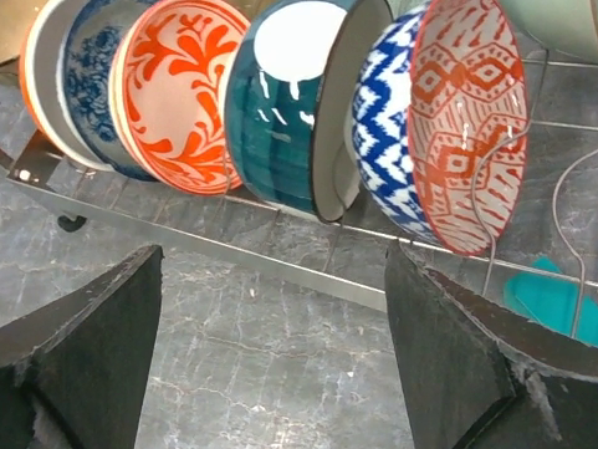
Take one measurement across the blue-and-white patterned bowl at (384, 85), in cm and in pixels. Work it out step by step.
Real span: about 8.0 cm
Edges: (388, 28), (396, 224)
Span in pixels = sqrt((396 - 388)^2 + (224 - 28)^2) = 196 px
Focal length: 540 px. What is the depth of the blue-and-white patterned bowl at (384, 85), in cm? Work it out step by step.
Depth = focal length * real span / span in pixels = 540 * 8.0 / 196 = 22.0 cm
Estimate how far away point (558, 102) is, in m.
0.33
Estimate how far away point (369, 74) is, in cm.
21.4
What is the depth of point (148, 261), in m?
0.13
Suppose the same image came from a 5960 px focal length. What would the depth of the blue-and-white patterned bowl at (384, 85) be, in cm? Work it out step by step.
Depth = focal length * real span / span in pixels = 5960 * 8.0 / 196 = 243.3 cm
